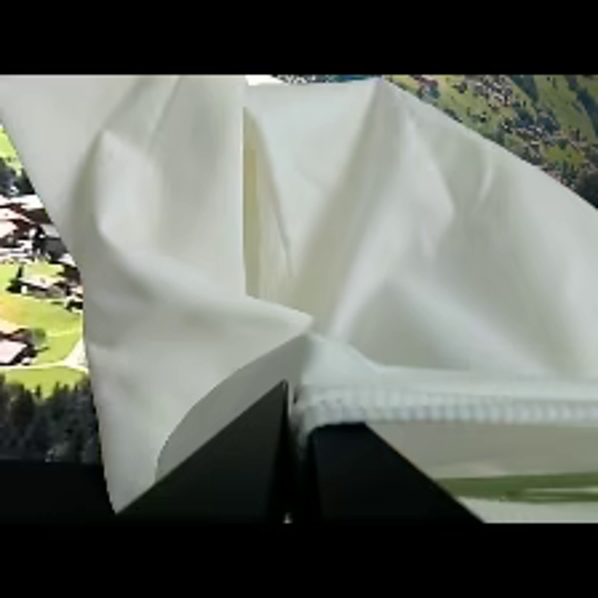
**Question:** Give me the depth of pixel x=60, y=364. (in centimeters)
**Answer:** Close to 31.7 cm.

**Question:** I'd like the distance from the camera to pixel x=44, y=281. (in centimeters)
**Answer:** Close to 31.0 cm.

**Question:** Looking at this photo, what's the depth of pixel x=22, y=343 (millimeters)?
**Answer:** Approximately 309 mm.

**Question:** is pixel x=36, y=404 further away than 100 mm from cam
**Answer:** Yes.

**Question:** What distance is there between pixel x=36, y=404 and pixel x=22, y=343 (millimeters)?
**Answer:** Just about 31 mm.

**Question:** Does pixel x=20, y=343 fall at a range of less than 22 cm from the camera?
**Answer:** No.

